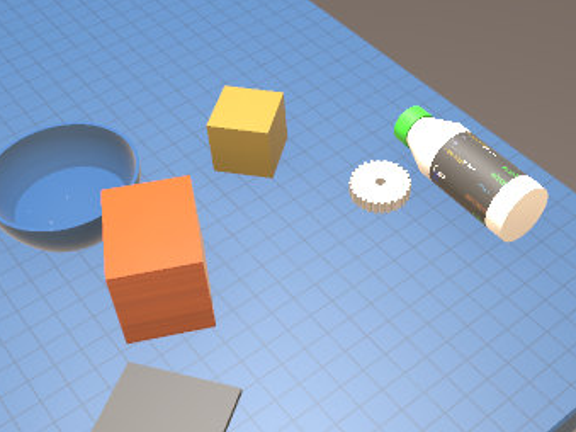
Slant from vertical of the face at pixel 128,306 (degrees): 0
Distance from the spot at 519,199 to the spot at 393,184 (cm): 10.1
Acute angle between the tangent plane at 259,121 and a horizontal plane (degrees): 0
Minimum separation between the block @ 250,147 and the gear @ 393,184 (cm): 5.9
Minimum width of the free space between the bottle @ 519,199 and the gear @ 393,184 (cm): 0.8
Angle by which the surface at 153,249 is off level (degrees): 0
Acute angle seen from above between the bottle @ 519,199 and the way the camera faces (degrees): 31
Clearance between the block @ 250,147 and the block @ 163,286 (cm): 6.9
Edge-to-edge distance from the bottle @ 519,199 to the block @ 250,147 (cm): 8.5
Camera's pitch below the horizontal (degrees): 47
